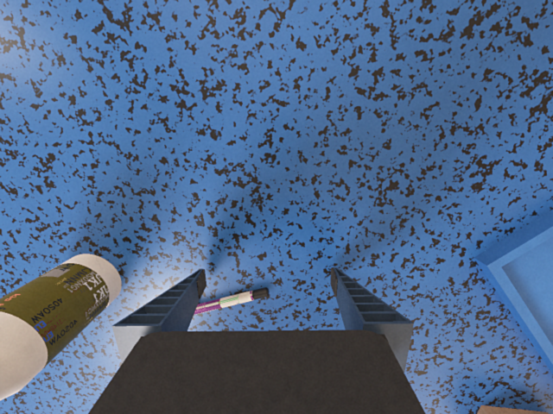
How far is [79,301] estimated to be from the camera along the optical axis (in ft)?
0.53

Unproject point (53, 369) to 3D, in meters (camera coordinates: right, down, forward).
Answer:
(-0.219, 0.160, 0.231)

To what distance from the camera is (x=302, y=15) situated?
0.479 feet

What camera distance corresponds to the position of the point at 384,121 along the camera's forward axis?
162 mm

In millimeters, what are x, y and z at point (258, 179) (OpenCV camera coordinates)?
(-13, -20, 175)

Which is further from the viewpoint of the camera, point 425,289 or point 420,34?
point 425,289

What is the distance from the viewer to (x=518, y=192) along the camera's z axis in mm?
174

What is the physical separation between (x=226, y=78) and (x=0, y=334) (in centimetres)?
19.0

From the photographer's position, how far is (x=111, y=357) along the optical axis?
22.5 cm

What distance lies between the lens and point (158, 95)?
160mm

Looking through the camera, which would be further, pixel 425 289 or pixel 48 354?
pixel 425 289

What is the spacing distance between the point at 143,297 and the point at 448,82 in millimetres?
284

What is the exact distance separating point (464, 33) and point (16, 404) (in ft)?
1.67

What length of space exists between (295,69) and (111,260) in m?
0.21

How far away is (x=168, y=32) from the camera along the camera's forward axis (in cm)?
15.0

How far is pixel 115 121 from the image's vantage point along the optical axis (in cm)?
16.5

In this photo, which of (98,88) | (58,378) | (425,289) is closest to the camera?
(98,88)

